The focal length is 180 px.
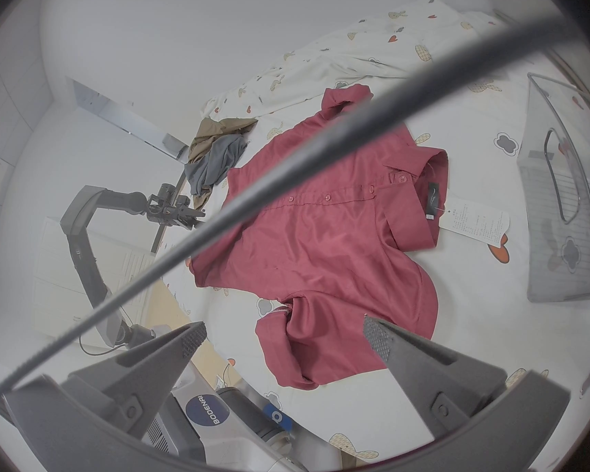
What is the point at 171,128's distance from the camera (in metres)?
1.667

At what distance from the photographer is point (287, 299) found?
269 millimetres

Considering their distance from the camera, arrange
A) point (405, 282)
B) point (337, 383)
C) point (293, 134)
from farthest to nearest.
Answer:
point (293, 134) > point (337, 383) > point (405, 282)

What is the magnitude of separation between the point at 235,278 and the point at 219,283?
2.52 inches

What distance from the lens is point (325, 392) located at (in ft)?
0.707

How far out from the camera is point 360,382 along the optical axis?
196mm

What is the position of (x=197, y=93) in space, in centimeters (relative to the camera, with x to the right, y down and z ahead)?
(-81.5, -122.0, 112.9)

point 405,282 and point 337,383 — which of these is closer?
point 405,282

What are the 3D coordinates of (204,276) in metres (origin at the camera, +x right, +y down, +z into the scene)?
(-0.273, 0.123, 0.493)

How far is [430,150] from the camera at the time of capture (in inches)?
8.02

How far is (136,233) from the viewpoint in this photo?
2.311 m

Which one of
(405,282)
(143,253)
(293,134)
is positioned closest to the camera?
(405,282)

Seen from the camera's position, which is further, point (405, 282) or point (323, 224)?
point (323, 224)

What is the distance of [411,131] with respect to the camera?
270 mm

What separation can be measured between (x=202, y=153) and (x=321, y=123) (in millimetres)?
550

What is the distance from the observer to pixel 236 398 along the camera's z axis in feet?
1.016

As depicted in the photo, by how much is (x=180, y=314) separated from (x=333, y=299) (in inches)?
71.05

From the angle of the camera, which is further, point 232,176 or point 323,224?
point 232,176

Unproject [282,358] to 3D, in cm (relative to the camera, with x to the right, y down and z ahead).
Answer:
(-1.6, 17.1, 21.6)

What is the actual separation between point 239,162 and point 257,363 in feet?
2.220

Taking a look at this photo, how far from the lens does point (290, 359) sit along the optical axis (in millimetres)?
213

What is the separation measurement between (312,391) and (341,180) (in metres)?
0.363

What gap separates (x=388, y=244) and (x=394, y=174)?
103 millimetres
